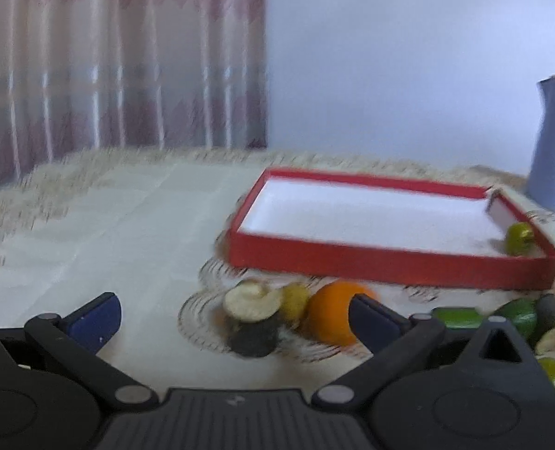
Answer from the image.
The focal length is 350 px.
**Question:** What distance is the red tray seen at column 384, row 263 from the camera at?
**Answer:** approximately 0.259 m

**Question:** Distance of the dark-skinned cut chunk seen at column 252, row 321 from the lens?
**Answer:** approximately 0.183 m

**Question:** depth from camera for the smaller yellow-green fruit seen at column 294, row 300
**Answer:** approximately 0.212 m

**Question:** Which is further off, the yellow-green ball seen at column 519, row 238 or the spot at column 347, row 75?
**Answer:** the spot at column 347, row 75

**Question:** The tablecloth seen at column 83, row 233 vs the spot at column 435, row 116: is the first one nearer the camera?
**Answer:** yes

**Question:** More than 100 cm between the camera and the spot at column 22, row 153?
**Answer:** no

